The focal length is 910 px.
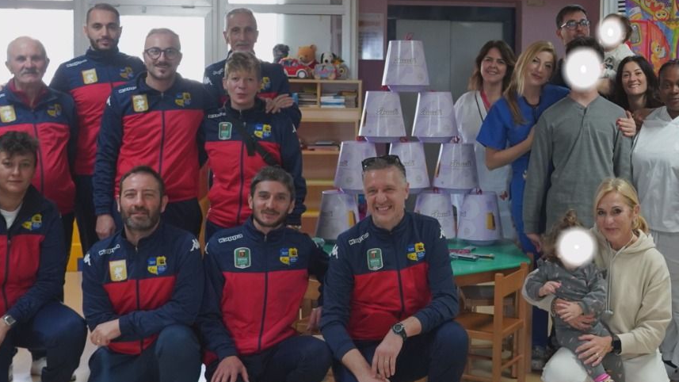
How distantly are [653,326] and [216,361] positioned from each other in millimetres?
1755

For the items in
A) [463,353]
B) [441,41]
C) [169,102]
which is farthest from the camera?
[441,41]

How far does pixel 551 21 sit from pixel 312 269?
681cm

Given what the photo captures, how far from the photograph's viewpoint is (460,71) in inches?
403

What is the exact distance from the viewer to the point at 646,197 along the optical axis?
4.09m

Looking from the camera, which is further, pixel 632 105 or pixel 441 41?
pixel 441 41

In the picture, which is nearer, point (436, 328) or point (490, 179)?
point (436, 328)

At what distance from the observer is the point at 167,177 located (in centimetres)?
424

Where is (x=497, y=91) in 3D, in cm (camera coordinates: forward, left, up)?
(476, -83, 53)

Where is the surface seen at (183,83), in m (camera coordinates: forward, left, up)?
(4.32, 0.72, 0.50)

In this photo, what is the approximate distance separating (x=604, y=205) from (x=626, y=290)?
35 centimetres

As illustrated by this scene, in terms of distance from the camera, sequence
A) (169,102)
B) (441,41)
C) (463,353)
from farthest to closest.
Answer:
(441,41)
(169,102)
(463,353)

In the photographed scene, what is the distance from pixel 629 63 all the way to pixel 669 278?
3.77 ft

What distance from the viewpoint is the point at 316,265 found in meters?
3.87

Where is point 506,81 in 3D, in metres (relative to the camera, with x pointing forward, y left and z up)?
(4.70, -0.87, 0.57)

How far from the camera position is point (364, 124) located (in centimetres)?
467

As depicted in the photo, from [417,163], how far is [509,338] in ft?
3.92

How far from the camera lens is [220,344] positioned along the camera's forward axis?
11.9 feet

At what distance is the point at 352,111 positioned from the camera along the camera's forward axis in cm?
867

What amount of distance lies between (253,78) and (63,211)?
1.22 metres

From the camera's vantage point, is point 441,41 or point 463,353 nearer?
point 463,353

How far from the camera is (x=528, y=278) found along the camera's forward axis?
3.74m

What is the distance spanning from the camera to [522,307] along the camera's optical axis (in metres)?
4.33
